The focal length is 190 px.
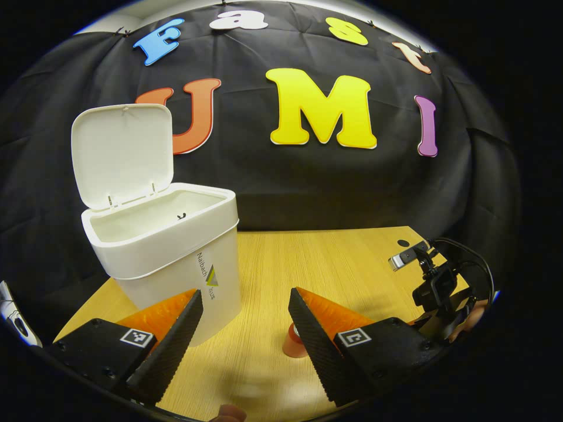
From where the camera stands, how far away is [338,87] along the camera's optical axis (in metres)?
0.44

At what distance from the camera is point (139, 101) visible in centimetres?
39.2

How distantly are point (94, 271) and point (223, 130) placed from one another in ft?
2.77

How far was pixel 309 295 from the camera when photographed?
126 millimetres

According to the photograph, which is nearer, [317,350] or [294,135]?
[317,350]

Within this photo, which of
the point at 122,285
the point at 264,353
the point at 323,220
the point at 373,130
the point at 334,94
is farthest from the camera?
the point at 323,220

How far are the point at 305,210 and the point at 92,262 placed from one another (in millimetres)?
909

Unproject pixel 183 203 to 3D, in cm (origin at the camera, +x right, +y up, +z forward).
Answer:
(-17.5, 1.6, 30.6)

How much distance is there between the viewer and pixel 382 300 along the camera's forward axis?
0.36 metres

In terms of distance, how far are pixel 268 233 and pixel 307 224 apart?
144 millimetres

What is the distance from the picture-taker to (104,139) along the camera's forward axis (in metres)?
0.17

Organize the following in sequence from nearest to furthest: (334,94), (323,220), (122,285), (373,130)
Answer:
(122,285)
(334,94)
(373,130)
(323,220)

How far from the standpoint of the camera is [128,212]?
9.25 inches

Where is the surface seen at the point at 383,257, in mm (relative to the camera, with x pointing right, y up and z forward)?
(336, -163, 524)

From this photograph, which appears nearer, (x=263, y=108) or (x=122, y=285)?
(x=122, y=285)

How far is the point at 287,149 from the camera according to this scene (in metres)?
0.51

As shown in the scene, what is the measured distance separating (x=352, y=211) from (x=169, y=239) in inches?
24.02

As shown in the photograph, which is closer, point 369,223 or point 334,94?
point 334,94

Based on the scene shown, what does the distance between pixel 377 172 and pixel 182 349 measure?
0.67 m

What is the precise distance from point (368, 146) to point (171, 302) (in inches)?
24.46

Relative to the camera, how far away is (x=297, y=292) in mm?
132

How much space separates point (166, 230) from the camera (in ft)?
0.46

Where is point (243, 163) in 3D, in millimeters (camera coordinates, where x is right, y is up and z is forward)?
(-105, 157, 515)
